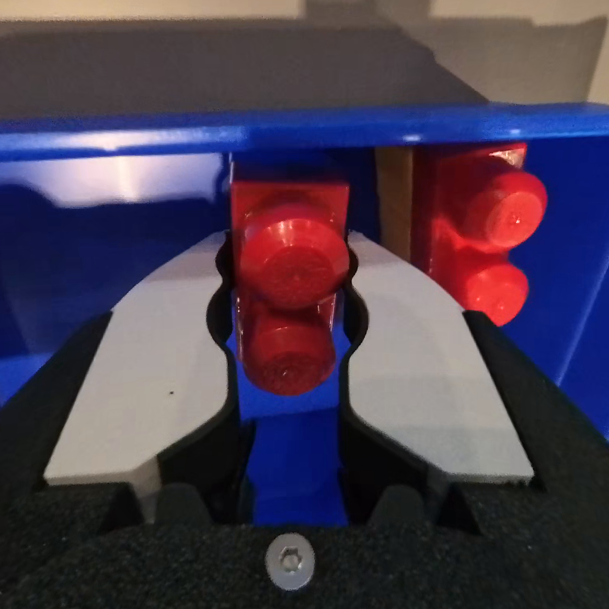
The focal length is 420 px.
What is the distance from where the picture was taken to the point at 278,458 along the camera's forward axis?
25.4cm

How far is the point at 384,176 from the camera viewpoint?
0.18 metres

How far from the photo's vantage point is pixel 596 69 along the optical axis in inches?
7.32

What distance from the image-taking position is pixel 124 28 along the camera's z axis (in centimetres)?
14.7

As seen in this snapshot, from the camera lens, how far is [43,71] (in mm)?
150

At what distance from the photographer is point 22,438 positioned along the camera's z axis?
6.6 cm

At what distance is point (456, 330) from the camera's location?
0.09 meters

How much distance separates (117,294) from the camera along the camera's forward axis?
0.680 feet

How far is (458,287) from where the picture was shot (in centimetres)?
14.6
